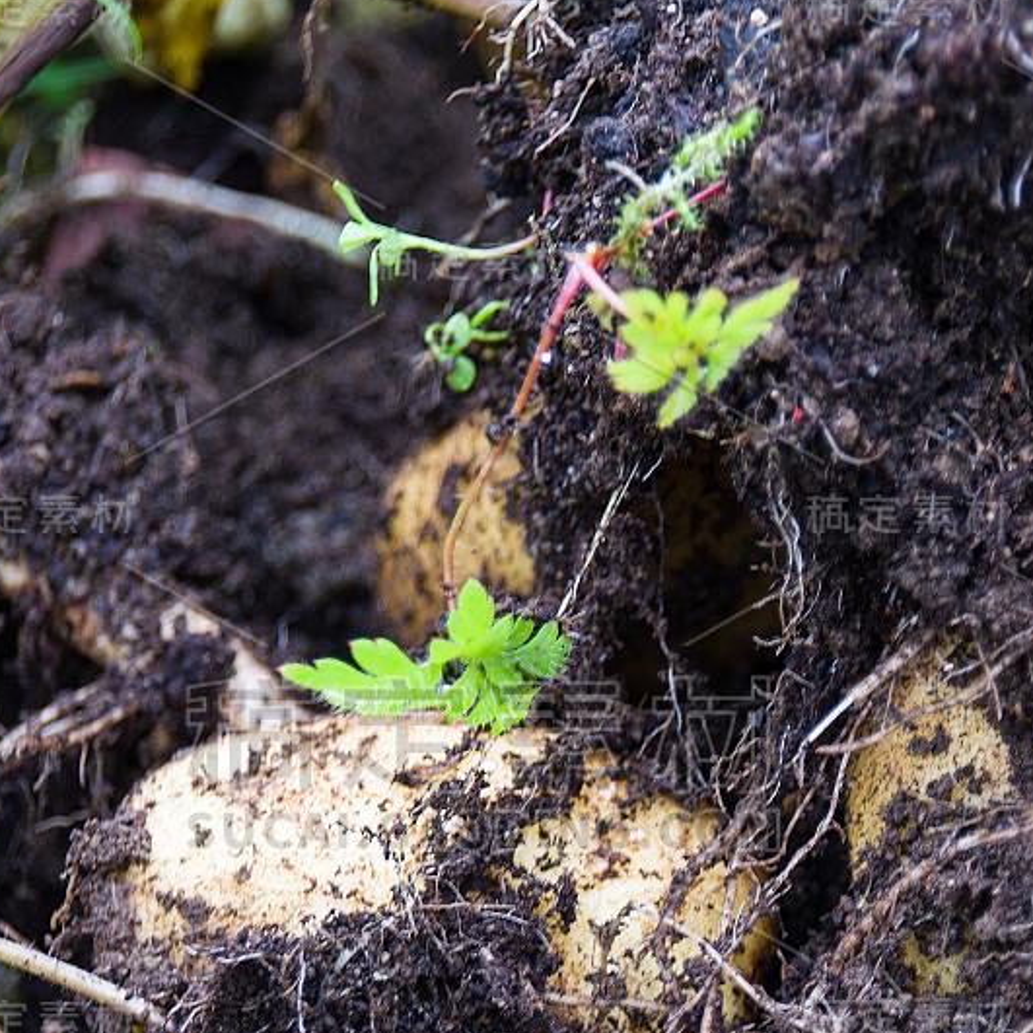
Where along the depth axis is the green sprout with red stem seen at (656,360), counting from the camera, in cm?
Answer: Roughly 23.1 centimeters from the viewpoint.
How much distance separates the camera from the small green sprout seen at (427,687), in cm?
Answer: Estimated at 25.1 centimeters.
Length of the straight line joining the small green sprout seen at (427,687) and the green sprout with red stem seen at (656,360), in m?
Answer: My estimate is 0.056 meters.
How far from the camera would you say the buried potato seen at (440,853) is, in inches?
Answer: 9.8 inches from the camera.
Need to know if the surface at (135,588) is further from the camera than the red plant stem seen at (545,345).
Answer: Yep.
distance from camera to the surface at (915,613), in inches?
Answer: It's about 9.5 inches away.
